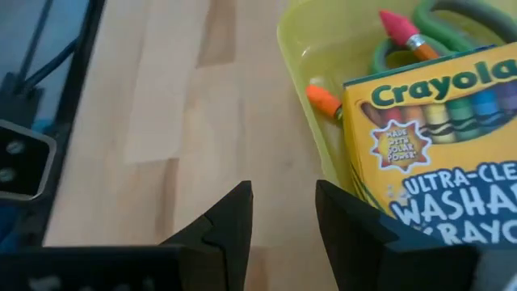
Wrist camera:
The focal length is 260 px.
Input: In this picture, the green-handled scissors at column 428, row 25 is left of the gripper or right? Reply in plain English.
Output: The green-handled scissors at column 428, row 25 lies to the gripper's right.
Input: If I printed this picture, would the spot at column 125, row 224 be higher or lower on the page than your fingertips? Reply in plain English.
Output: In the picture, the spot at column 125, row 224 appears lower than the fingertips.
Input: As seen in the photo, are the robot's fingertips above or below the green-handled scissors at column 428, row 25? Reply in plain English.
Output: The robot's fingertips appear below the green-handled scissors at column 428, row 25 in the photo.
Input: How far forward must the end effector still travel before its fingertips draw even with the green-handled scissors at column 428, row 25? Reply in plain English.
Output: Looking down the gripper's axis, the fingertips are behind the green-handled scissors at column 428, row 25 by 64 mm.
